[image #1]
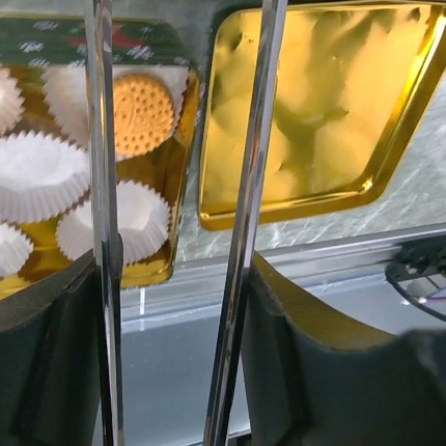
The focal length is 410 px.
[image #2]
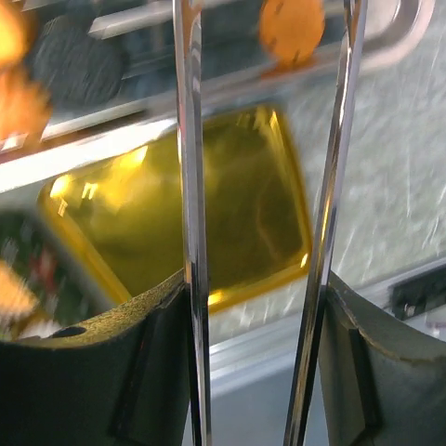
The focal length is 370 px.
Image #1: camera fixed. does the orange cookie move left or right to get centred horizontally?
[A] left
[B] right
B
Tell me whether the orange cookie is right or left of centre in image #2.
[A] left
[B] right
B
